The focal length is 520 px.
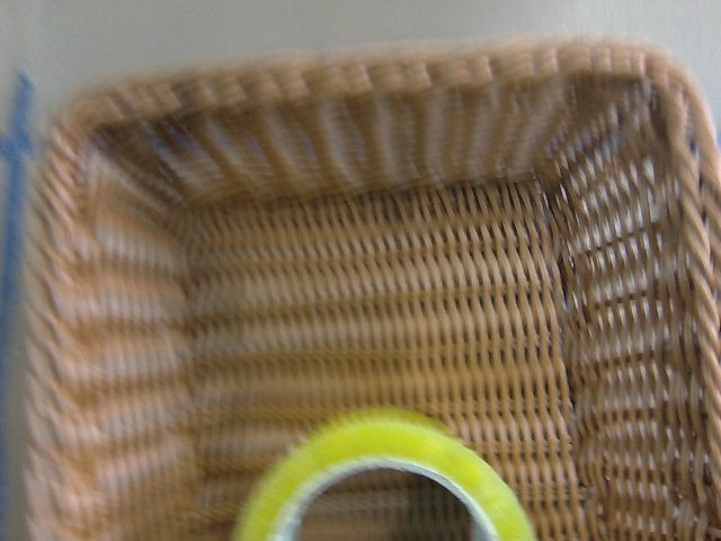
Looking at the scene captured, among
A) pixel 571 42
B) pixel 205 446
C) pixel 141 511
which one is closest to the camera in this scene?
pixel 571 42

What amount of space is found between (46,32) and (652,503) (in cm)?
35.3

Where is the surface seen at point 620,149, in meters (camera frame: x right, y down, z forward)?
(0.102, -0.049, 0.205)

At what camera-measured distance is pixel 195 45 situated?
0.268 metres

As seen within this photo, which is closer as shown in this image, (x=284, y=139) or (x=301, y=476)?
(x=301, y=476)

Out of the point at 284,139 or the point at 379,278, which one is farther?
the point at 379,278

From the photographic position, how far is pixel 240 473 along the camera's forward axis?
228mm

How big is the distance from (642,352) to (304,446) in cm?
13.1

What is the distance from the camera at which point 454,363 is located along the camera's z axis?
233mm

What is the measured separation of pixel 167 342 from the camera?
0.231 meters

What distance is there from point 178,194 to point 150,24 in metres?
0.102

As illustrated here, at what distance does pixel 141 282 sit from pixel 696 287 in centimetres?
21.1

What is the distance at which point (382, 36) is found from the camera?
0.265 meters

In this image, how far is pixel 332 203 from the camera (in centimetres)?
24.5

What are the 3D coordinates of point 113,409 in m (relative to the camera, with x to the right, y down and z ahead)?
(-0.095, 0.052, 0.202)

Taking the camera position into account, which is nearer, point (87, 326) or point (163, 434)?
point (87, 326)

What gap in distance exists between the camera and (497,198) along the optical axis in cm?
24.1

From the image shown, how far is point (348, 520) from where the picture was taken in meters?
0.226

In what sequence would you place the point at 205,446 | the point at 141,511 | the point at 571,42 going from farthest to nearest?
the point at 205,446 > the point at 141,511 > the point at 571,42

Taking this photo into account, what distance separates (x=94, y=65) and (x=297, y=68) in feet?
0.462

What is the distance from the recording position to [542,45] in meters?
0.188

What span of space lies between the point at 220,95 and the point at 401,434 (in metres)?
0.141

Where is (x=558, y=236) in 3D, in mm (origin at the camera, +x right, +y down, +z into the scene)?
(88, -17, 235)
